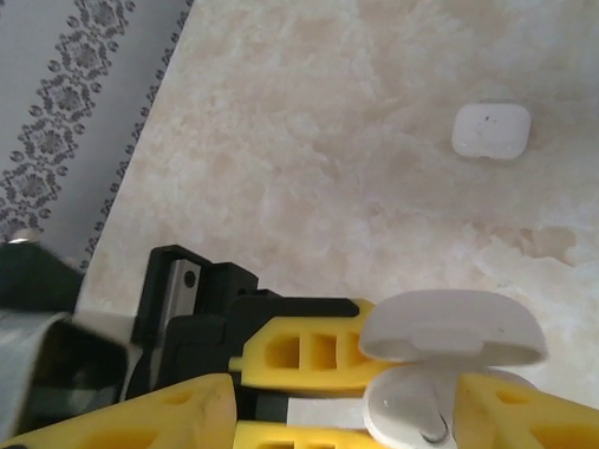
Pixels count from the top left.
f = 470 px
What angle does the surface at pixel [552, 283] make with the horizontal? 0 deg
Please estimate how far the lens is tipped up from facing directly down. 36 deg
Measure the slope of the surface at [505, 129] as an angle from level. 11 deg
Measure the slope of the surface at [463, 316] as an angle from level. 29 deg
